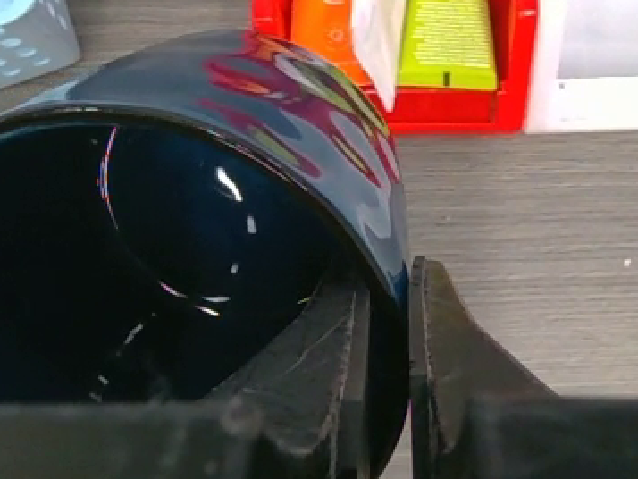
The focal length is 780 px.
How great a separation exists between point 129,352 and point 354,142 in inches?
2.97

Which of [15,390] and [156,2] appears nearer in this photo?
[15,390]

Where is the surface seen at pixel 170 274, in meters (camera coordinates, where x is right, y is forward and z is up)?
(-0.035, 0.193, -0.008)

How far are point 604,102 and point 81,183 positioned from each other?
0.254 metres

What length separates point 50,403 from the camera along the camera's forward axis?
0.535 ft

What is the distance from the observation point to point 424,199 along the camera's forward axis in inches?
15.22

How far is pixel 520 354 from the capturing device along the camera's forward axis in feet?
1.234

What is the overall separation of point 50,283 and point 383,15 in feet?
0.686

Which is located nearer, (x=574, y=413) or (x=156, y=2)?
(x=574, y=413)

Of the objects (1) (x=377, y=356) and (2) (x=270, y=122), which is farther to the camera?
(2) (x=270, y=122)

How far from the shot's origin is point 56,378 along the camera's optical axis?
0.545ft

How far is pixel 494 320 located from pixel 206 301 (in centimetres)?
22.0

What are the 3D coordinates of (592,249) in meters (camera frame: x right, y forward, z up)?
(0.138, 0.378, -0.005)

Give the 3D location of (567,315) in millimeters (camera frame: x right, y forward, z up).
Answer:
(124, 376, -38)

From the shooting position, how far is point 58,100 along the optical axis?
119 mm

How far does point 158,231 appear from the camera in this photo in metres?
0.190

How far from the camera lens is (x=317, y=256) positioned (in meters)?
0.179

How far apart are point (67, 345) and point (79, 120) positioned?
0.070 metres

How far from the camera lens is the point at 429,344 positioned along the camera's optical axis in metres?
0.098

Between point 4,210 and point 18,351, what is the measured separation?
2.8cm

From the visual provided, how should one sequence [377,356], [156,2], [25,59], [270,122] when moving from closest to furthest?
[377,356] → [270,122] → [25,59] → [156,2]

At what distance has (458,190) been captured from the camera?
15.18 inches

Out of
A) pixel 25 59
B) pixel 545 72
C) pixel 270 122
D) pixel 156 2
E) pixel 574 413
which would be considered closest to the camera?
pixel 574 413
